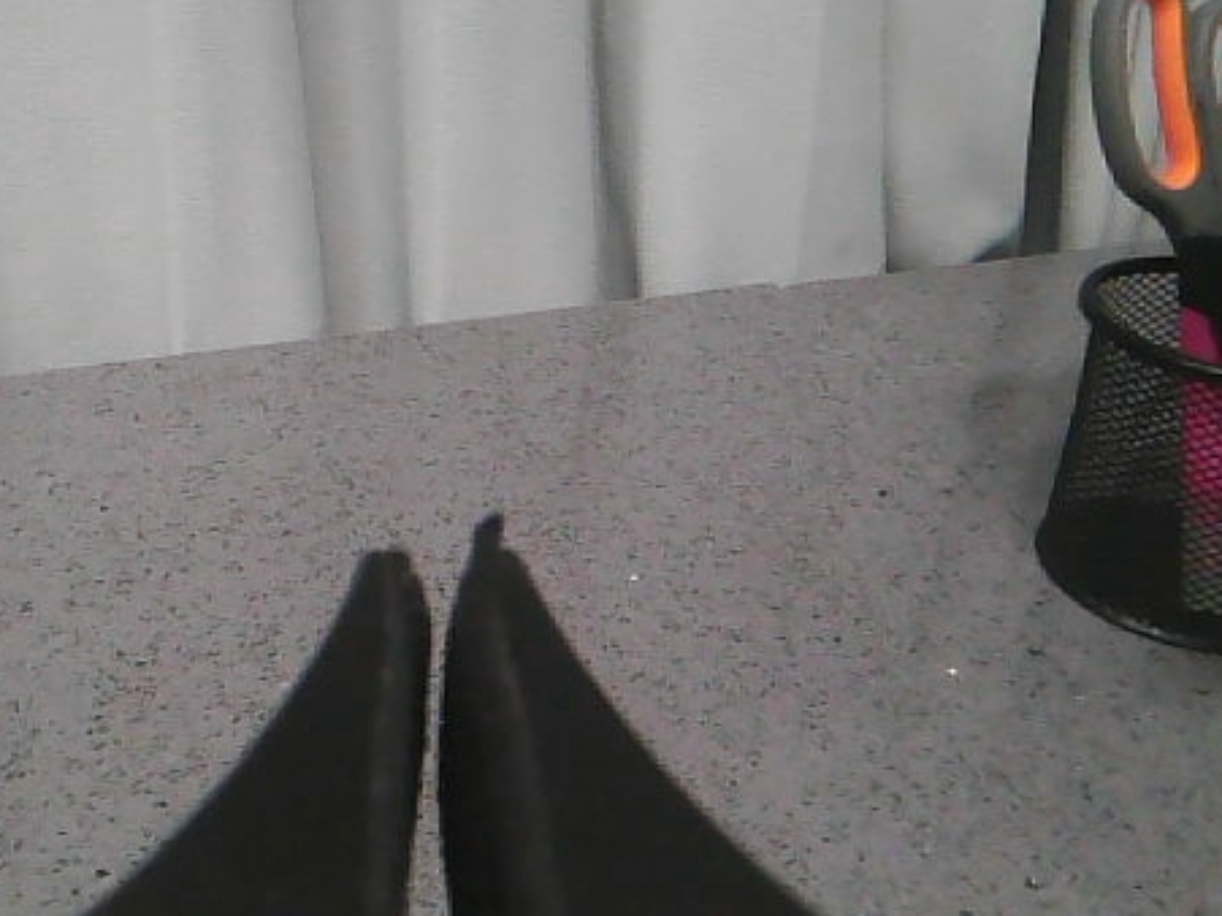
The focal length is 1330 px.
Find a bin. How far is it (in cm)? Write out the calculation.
Location: (1182, 456)
Edge pixels: (1170, 258), (1170, 640)
Span in the image = 640 - 258 = 382 px
True span ≈ 12.3 cm
Depth = focal length × true span / span in the image = 1330 × 12.3 / 382 = 42.8 cm
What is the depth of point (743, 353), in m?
0.59
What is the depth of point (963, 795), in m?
0.36
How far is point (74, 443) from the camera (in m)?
0.52
